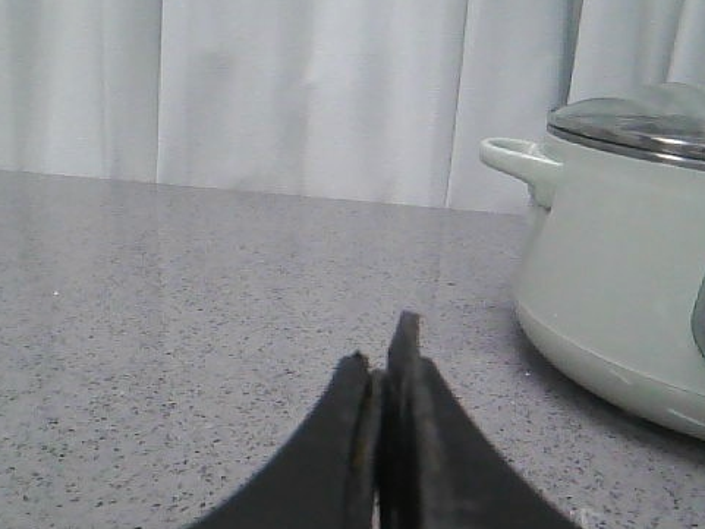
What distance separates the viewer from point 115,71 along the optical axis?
74.6 cm

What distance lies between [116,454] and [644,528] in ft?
0.693

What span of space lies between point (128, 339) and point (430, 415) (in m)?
0.342

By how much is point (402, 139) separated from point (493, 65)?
12.2 cm

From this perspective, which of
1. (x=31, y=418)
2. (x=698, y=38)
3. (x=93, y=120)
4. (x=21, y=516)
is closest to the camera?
(x=21, y=516)

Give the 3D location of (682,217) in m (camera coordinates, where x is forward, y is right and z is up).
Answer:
(0.299, 0.140, 0.020)

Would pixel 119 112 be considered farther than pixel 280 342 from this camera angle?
Yes

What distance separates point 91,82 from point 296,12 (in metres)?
0.223

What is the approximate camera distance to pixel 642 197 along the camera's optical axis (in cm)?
31.2

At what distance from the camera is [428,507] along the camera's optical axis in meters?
0.077

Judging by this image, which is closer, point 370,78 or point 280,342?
point 280,342

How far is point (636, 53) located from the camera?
72.5 centimetres

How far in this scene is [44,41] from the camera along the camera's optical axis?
2.436 ft

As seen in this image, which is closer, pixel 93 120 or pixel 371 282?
pixel 371 282

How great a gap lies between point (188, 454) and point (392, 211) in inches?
18.94

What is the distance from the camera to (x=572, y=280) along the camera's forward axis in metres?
0.348

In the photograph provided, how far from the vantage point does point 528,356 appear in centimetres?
42.0

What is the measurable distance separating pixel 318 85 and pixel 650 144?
494 mm

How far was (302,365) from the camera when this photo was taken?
0.393 metres

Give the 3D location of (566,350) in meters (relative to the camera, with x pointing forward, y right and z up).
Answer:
(0.354, 0.106, -0.043)

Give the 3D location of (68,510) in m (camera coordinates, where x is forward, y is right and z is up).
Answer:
(0.270, -0.102, -0.088)

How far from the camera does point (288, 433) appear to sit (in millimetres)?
326

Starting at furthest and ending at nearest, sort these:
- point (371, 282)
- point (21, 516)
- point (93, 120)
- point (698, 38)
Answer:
point (93, 120)
point (698, 38)
point (371, 282)
point (21, 516)
